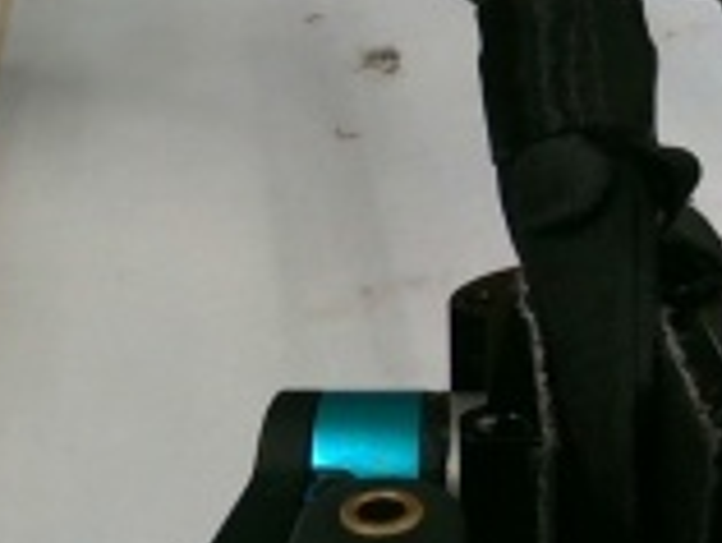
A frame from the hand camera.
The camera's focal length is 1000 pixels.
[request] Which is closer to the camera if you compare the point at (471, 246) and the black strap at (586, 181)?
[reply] black strap at (586, 181)
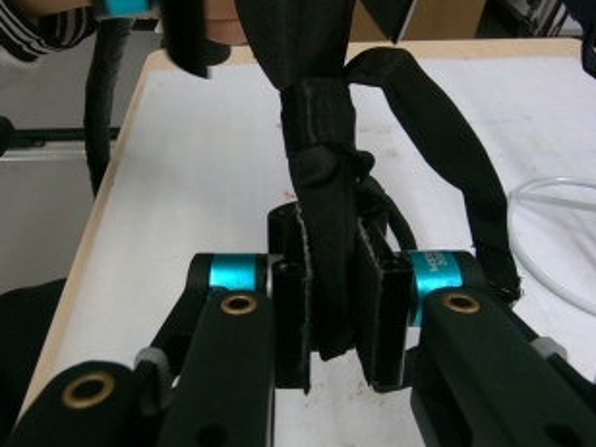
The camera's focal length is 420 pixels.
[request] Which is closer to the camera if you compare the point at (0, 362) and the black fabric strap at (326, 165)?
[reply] black fabric strap at (326, 165)
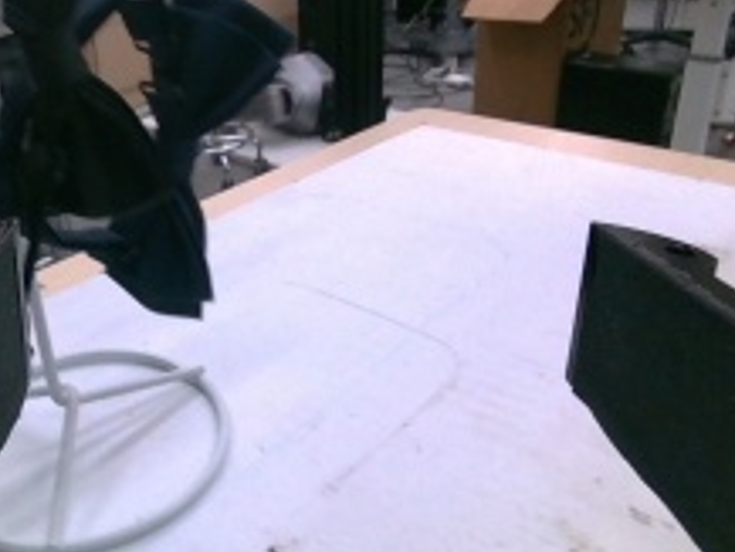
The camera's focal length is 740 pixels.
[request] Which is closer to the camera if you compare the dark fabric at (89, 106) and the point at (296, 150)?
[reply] dark fabric at (89, 106)
